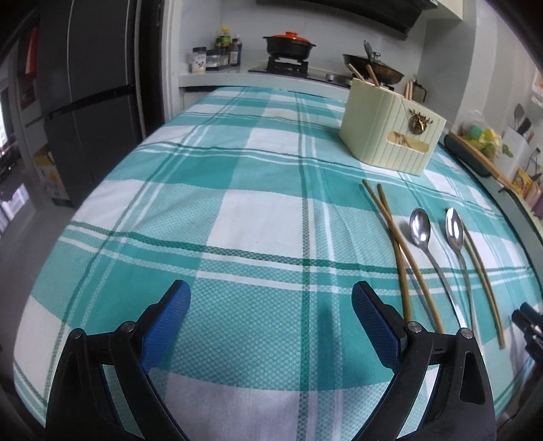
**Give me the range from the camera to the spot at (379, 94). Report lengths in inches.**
8.9

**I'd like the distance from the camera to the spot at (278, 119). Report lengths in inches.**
15.5

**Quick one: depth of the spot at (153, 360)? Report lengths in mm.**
62

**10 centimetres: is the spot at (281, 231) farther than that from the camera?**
Yep.

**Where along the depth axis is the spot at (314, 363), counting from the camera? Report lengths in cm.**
10.6

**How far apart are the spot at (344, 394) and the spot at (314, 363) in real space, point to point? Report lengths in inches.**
1.2

